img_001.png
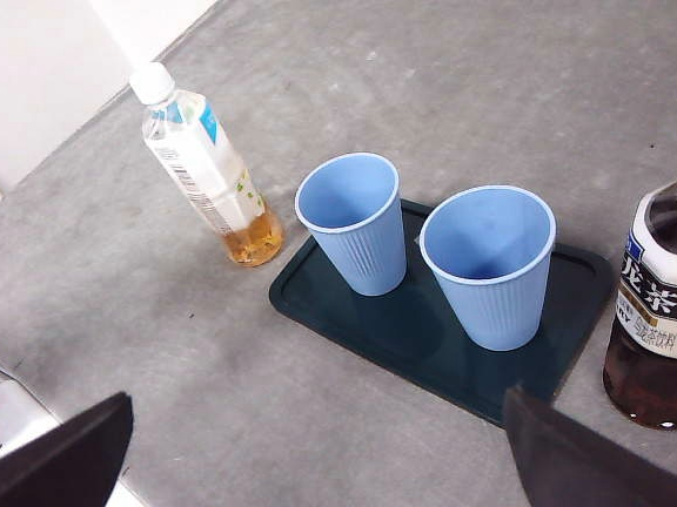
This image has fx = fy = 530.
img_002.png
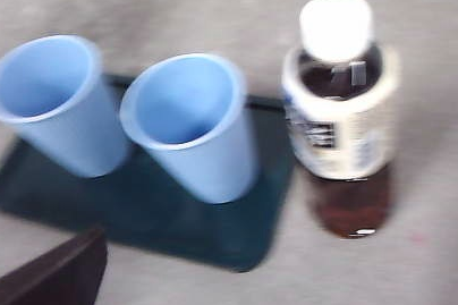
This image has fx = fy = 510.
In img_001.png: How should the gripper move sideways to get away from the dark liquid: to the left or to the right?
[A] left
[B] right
[A]
